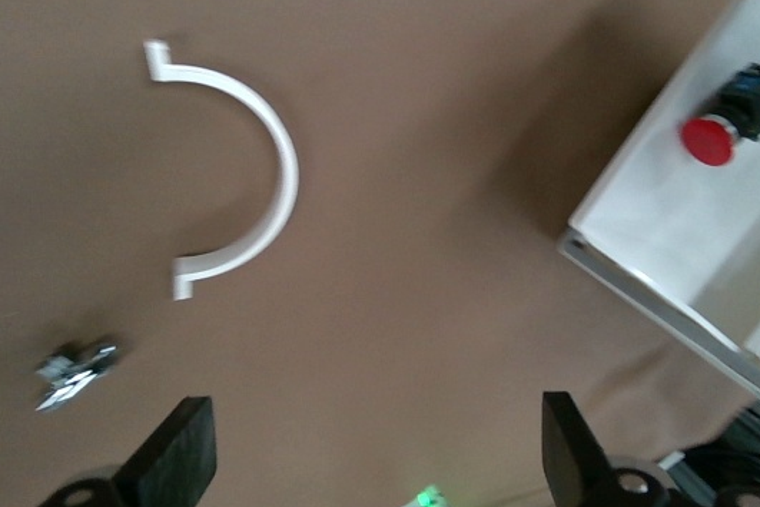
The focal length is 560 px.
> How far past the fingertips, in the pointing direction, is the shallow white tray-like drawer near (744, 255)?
27.6 cm
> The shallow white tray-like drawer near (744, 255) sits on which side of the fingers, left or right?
right
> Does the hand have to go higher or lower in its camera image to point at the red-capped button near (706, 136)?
up
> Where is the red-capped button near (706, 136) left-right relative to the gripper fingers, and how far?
right by 21.4 cm
